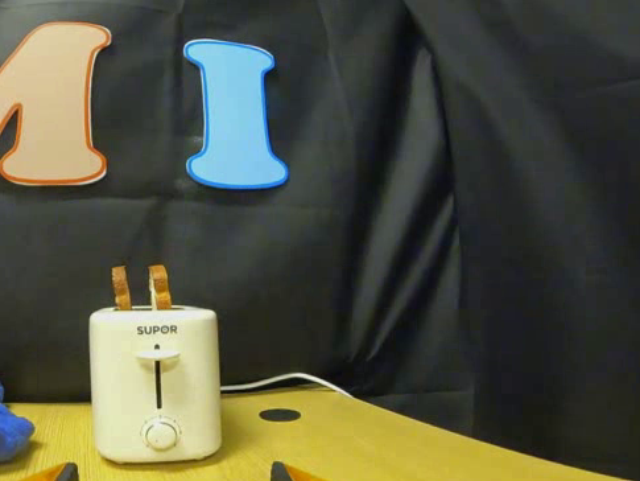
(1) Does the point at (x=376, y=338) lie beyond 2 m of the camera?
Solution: no
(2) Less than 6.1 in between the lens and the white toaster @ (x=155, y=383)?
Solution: no
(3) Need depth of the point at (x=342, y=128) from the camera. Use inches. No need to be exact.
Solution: Approximately 30 in.
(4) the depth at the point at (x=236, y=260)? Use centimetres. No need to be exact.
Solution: About 64 cm.
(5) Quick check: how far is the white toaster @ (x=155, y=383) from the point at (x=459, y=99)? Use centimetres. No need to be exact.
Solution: Looks like 80 cm.
